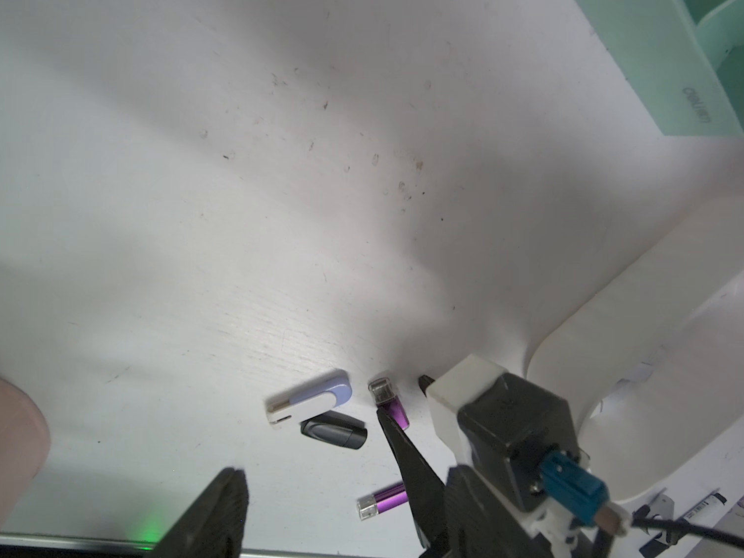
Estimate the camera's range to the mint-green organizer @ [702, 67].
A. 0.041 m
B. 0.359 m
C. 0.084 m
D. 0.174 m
D.

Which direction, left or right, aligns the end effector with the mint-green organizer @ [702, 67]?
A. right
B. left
A.

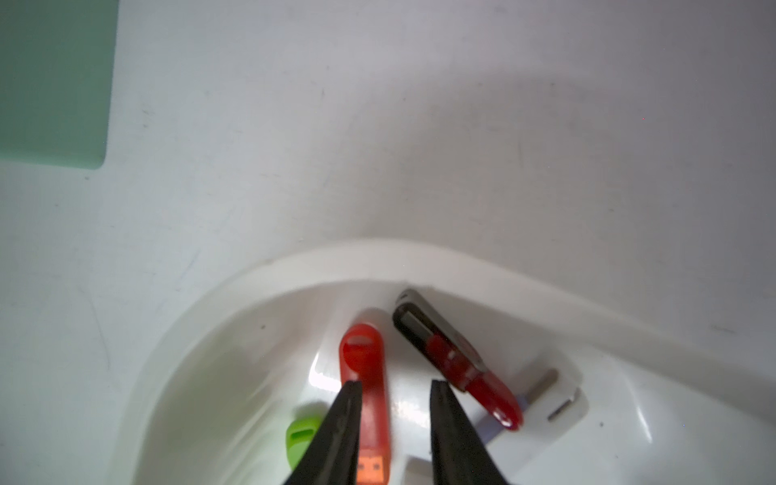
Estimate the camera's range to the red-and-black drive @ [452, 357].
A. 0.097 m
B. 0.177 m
A.

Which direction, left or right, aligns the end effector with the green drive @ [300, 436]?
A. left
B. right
A.

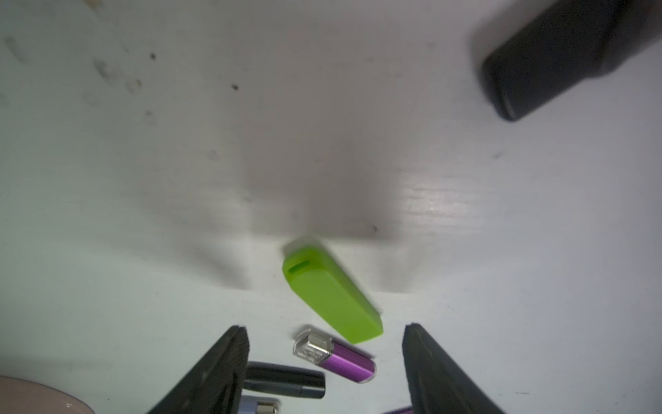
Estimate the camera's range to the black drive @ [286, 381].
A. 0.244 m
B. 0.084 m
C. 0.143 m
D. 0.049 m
C.

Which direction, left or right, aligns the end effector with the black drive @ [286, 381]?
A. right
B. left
B.

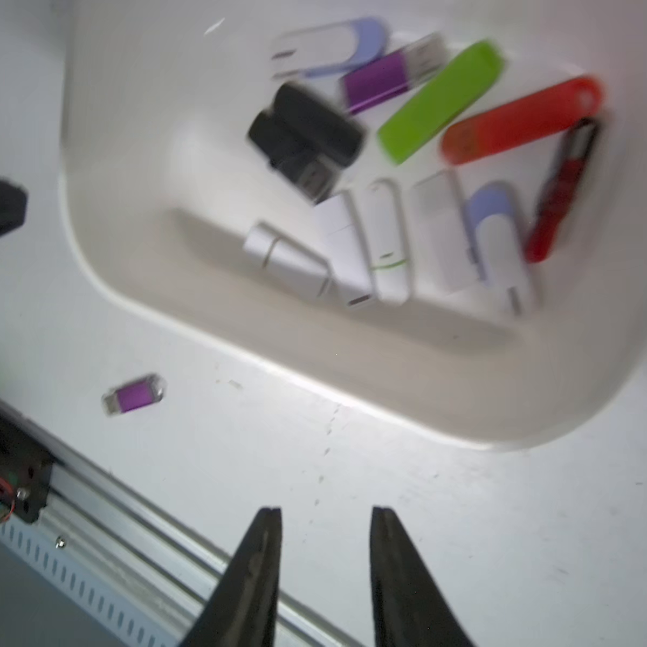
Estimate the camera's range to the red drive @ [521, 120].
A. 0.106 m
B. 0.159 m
B.

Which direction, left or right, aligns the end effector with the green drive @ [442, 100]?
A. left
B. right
B.

